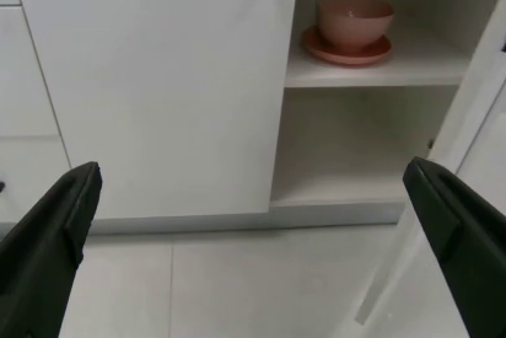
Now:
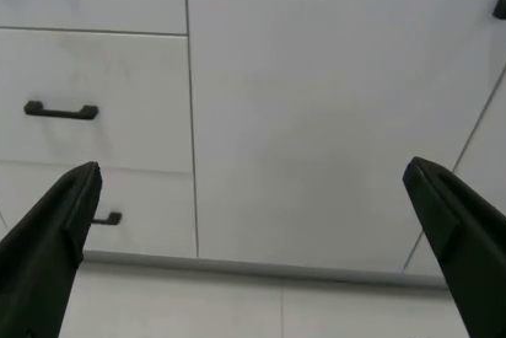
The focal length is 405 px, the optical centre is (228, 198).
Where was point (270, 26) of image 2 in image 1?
out of view
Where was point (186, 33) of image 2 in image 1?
[19, 3]
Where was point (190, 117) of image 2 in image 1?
[42, 81]
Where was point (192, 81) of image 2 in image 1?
[34, 47]
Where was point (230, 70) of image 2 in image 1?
[65, 34]
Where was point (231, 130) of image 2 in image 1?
[81, 91]
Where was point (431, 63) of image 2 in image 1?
[233, 16]
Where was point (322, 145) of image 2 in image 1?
[164, 98]
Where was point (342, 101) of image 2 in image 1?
[169, 56]
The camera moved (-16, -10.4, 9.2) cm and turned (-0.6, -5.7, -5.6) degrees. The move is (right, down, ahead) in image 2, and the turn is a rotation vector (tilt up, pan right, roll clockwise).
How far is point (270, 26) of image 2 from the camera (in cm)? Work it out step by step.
In image 1: out of view, so can't triangulate
Depth by eye: about 48.4 cm
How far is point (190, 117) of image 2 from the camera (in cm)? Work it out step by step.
In image 1: (42, 81)
Lens distortion: small
Without the rotation = (42, 81) rotated by (0.6, 5.7, 5.6) degrees = (100, 66)
Shift in x = 100 - 190 = -90 px
Pixels from centre = 100 - 228 = -128 px
Depth = (focal length * move right - pixels from centre * move ahead) / shift = (405 * (-16) - (-128) * 9.2) / (-90) = (-6480 - (-1177.6)) / (-90) = -5302.4 / (-90) = 58.9 cm
